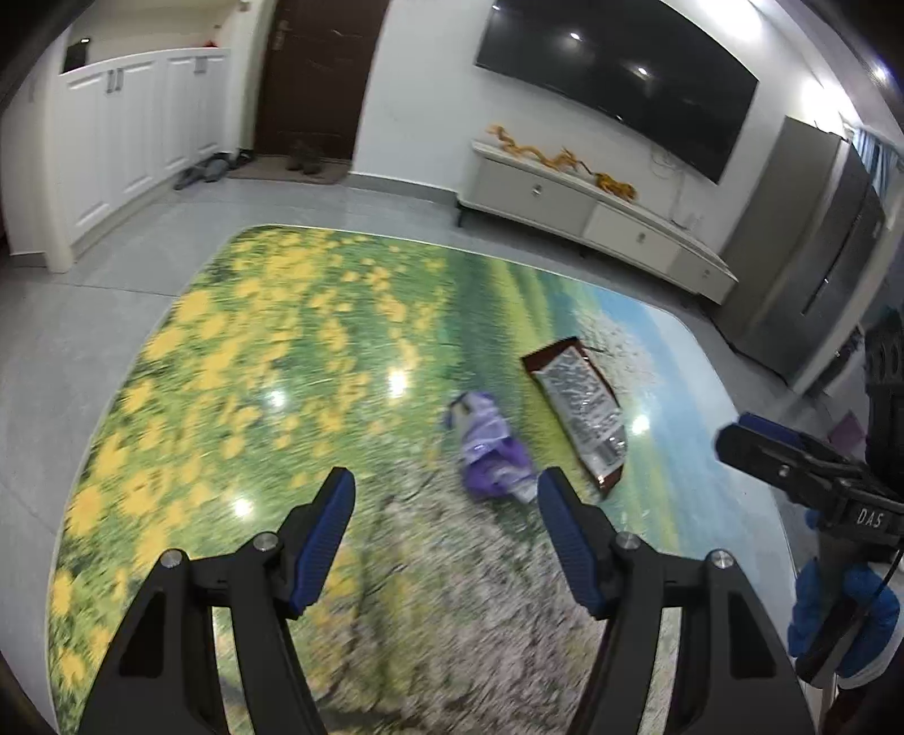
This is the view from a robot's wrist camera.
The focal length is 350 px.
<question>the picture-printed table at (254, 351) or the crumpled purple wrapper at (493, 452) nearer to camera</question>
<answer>The crumpled purple wrapper.</answer>
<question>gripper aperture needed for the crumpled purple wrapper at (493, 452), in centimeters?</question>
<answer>3 cm.</answer>
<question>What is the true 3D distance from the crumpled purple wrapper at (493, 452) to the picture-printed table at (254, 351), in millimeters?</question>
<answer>164 mm.</answer>
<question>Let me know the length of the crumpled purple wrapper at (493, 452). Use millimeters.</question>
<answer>57 mm.</answer>
